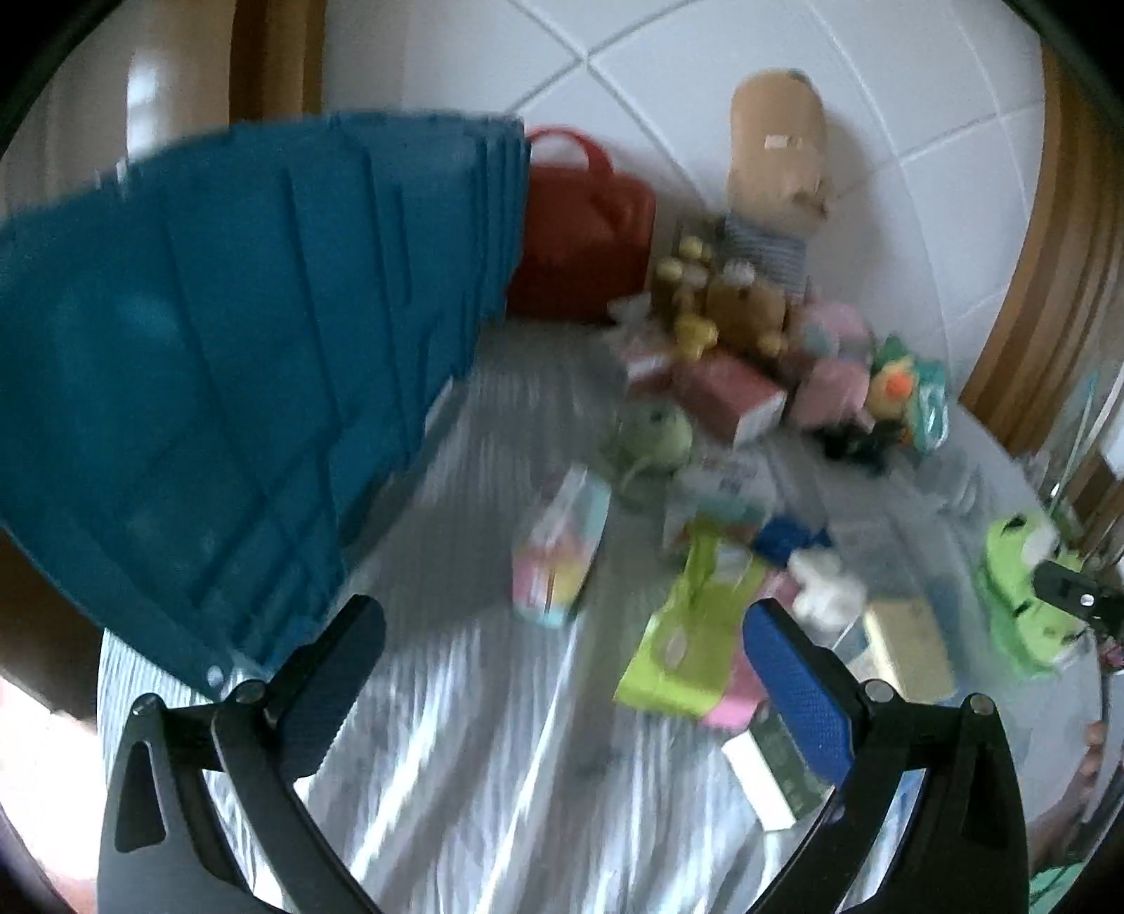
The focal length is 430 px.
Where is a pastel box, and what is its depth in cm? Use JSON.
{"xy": [563, 556], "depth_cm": 24.4}
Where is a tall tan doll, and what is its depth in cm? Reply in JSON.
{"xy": [777, 155], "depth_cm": 40.3}
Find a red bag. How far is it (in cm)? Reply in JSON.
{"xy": [584, 226], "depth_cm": 50.8}
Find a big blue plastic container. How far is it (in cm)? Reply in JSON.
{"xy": [232, 366], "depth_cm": 11.8}
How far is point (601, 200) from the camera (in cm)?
49.5
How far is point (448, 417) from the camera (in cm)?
44.1
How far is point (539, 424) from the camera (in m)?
0.446
